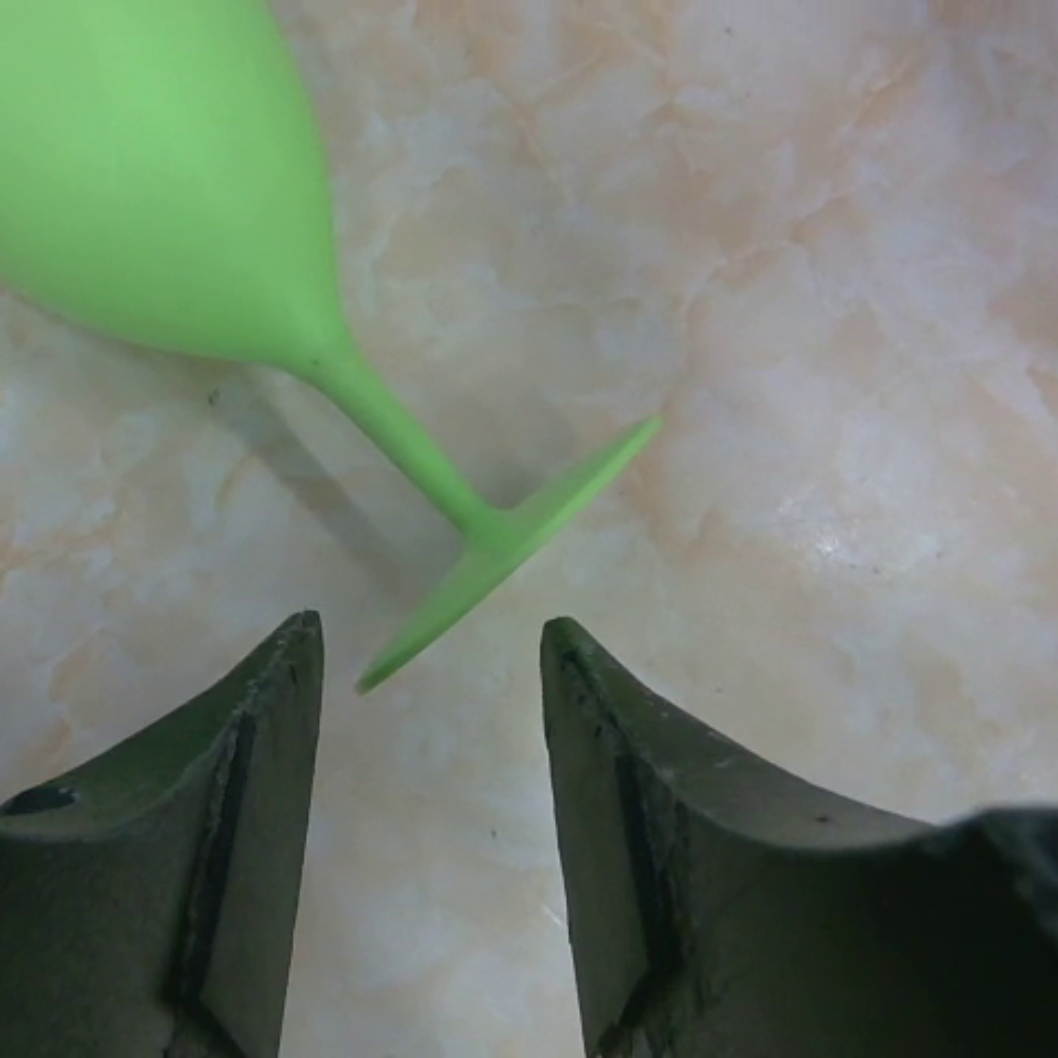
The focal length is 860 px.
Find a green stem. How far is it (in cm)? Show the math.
Position in the image: (344, 375)
Edges: (328, 358), (470, 529)
Size in pixels = √((470 - 328)² + (529 - 358)²) = 222 px
Physical size ≈ 4.4 cm
Distance = focal length · physical size / size in pixels = 860 · 4.4 / 222 = 17.0 cm
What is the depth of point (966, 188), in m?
0.209
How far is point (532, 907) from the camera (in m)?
0.192
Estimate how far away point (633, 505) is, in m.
0.201
